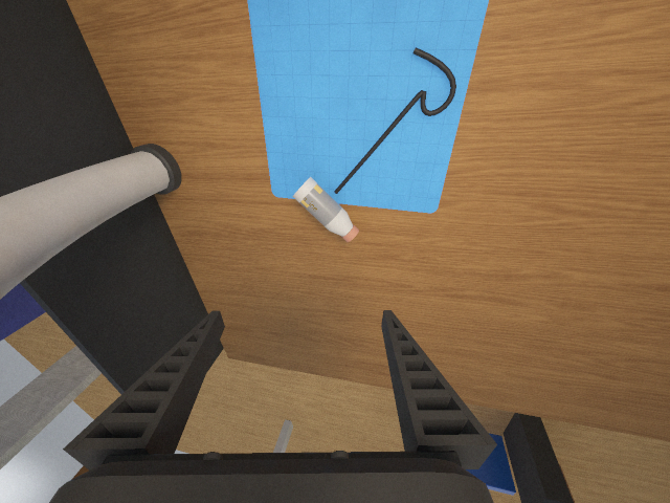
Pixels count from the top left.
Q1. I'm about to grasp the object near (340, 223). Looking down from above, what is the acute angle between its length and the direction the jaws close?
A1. Roughly 42 degrees.

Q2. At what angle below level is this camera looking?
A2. Roughly 54 degrees.

